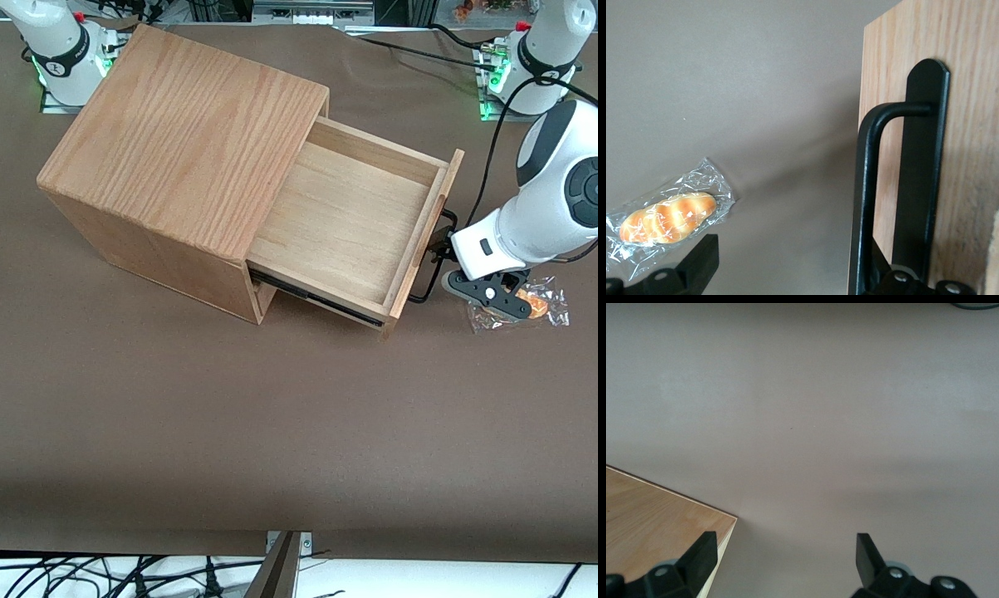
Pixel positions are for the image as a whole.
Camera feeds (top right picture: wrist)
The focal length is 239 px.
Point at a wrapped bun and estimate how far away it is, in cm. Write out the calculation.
Pixel: (668, 219)
Edge pixels: (620, 238), (716, 204)
Size in the image = sqrt((716 - 620)^2 + (238 - 204)^2) = 102 px
True size ≈ 13.7 cm
Depth = focal length * true size / size in the image = 239 * 13.7 / 102 = 32.1 cm
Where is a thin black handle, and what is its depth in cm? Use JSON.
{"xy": [866, 203], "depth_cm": 11.3}
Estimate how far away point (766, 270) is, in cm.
38.9
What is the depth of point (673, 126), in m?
0.327
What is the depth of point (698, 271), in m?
0.120
